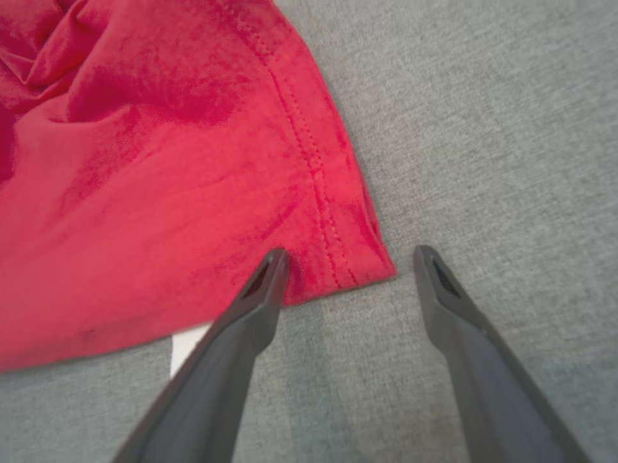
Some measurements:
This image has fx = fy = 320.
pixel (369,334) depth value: 9 centimetres.
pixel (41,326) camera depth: 15 centimetres.
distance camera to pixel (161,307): 12 centimetres.
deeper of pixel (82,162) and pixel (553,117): Pixel (82,162).
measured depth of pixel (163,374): 12 centimetres.
